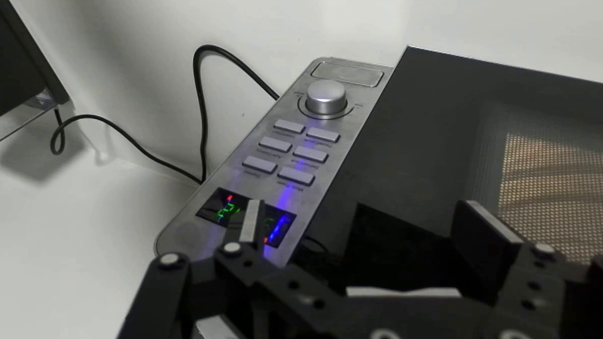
How far does the control panel at 319,156 lie from the point of view of this shot?
Options: 4.3 inches | 2.0 inches | 0.9 inches | 9.1 inches
Answer:
9.1 inches
For this photo, is the spot at 545,252 or the lit display at 223,209 closer to the camera?
Options: the spot at 545,252 | the lit display at 223,209
Answer:
the spot at 545,252
Can you tell if the spot at 483,244 is more than 2 inches away from the camera?
Options: Yes | No
Answer:
Yes
If I'm looking through this camera, how far away is the spot at 4,225?
Options: 24.5 inches | 12.1 inches
Answer:
24.5 inches
Need the closer of the spot at 290,211 and the spot at 30,259 to the camera.
Options: the spot at 290,211 | the spot at 30,259
Answer:
the spot at 290,211
Is the camera closer to the spot at 233,111 than to the spot at 114,148?
Options: Yes | No
Answer:
Yes
Find the real distance, not the image one, between the control panel at 319,156 and the lit display at 223,209.
Options: 2.9 inches | 1.9 inches
Answer:
2.9 inches
